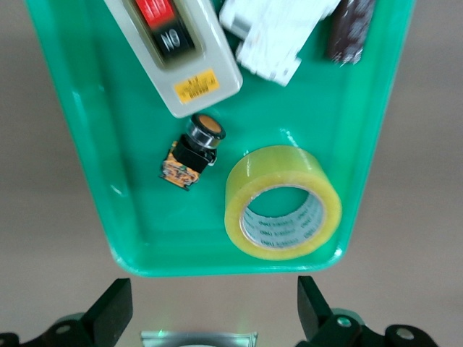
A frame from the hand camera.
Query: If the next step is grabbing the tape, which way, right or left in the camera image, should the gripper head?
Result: Right
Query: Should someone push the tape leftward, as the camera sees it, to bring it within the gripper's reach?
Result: Yes
